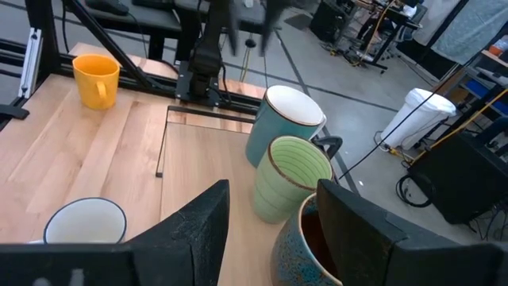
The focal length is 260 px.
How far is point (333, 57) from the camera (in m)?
4.442
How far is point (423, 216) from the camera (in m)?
2.148
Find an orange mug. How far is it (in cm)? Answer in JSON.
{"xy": [96, 67], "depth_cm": 58.2}
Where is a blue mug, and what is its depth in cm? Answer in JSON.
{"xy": [290, 115], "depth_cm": 35.3}
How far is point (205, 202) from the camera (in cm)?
8.2
